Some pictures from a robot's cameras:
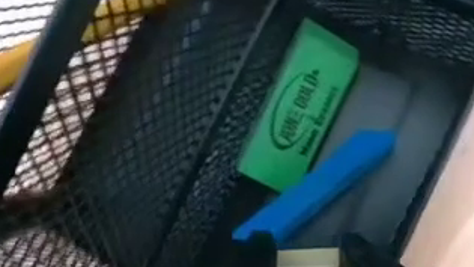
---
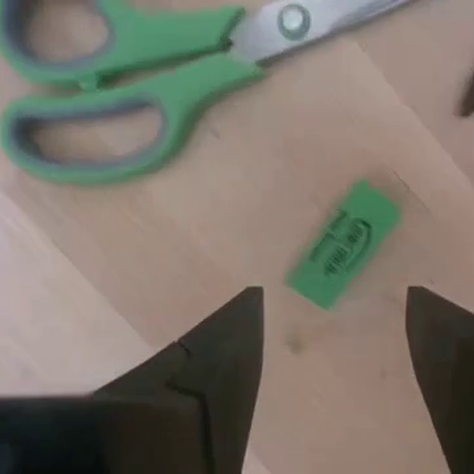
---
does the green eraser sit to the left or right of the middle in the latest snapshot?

Right

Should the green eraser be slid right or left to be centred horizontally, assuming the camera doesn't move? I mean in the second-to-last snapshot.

Left

